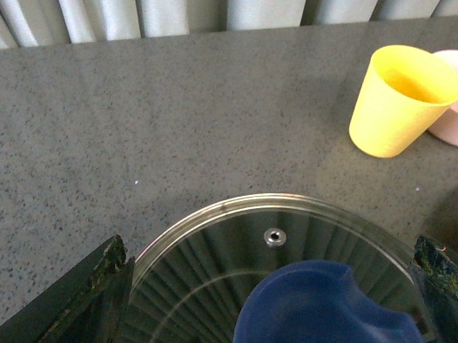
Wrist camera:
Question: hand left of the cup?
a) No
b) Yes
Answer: b

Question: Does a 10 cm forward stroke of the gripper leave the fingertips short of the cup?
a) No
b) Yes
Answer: b

